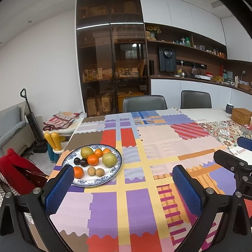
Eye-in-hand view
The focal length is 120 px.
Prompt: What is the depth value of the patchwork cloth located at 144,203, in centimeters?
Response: 24.6 centimeters

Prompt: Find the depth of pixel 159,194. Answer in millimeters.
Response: 265 millimeters

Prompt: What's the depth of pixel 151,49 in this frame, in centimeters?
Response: 147.4 centimeters

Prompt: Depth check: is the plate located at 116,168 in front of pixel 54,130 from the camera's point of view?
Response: Yes

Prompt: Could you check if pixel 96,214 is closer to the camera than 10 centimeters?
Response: No

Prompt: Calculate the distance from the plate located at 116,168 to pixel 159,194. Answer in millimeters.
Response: 157 millimeters

